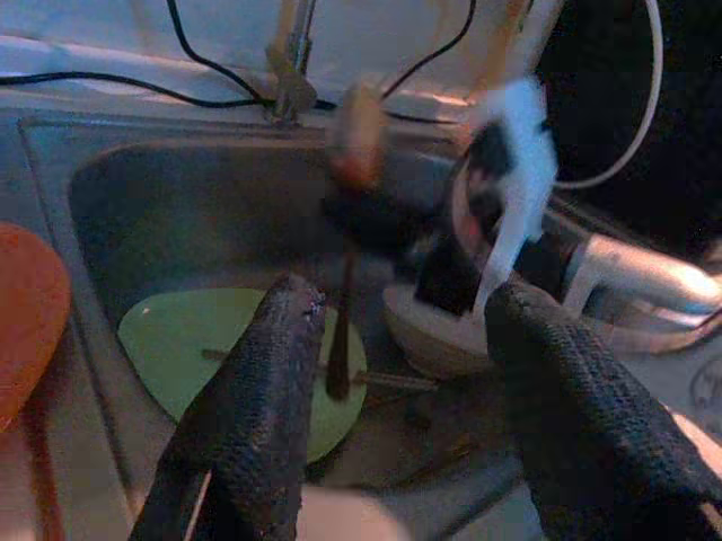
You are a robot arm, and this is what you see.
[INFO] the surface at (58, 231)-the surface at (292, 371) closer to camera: the surface at (292, 371)
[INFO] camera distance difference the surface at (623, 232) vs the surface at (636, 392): 44.9 centimeters
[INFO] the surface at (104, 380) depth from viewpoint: 18.3 centimeters
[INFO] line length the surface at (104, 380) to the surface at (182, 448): 14.6 centimeters
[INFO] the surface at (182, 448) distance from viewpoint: 6.1 centimeters
